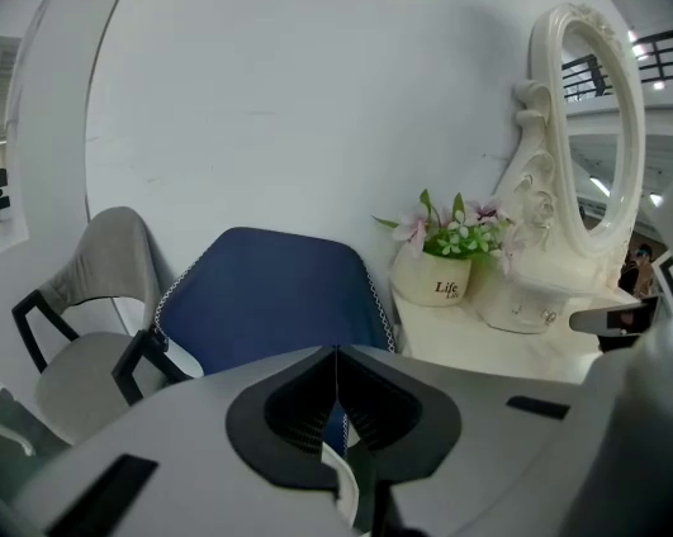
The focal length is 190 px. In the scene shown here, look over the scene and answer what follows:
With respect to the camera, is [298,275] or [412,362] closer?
[412,362]

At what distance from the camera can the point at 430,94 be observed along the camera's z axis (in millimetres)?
228

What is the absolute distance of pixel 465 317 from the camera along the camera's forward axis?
25.7 centimetres

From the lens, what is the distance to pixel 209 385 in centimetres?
6.3

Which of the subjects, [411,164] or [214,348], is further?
[214,348]

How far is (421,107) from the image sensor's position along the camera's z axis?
24.0 cm

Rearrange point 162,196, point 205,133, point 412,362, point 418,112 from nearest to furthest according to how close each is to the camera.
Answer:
point 412,362 → point 418,112 → point 205,133 → point 162,196

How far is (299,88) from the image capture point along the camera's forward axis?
24.1 cm

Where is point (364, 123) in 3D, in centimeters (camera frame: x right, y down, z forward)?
(4.6, -23.6, 26.2)

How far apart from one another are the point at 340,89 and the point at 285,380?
37.9 centimetres

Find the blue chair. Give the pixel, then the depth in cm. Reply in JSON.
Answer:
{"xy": [266, 302], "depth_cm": 31.6}

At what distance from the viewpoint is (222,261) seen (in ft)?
1.080

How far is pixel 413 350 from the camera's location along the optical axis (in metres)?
0.207

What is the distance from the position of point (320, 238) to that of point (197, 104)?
1.243 feet

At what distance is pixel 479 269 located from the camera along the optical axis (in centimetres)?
26.7

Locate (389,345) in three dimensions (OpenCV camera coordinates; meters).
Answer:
(0.084, 0.122, 0.289)

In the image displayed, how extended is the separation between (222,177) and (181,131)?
0.507ft

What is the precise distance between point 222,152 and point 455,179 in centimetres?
43.3
